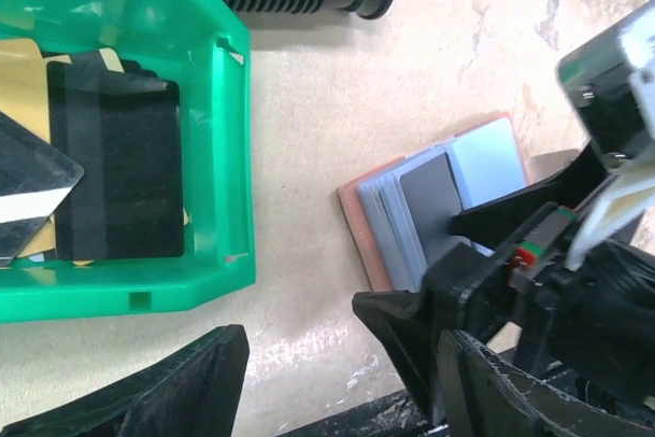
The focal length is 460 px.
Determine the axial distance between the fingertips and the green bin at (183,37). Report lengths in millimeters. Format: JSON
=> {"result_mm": 126}
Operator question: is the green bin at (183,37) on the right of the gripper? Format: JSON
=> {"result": false}
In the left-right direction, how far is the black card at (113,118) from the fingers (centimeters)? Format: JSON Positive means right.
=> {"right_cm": -10.6}
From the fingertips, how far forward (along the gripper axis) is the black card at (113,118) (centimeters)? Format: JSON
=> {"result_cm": 10.6}
